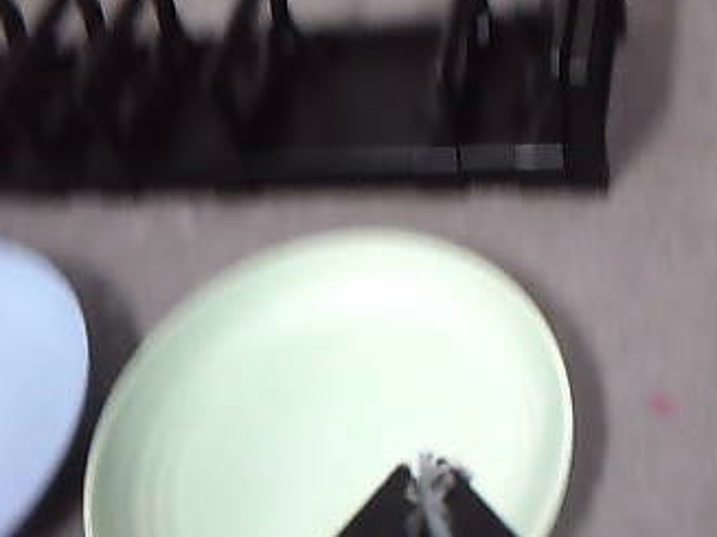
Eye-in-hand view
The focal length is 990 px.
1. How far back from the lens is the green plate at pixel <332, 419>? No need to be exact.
Its depth is about 42cm.
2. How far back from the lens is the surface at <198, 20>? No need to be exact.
Its depth is about 62cm.
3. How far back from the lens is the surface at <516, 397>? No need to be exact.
Its depth is about 40cm.
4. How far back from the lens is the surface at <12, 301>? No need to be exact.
Its depth is about 50cm.
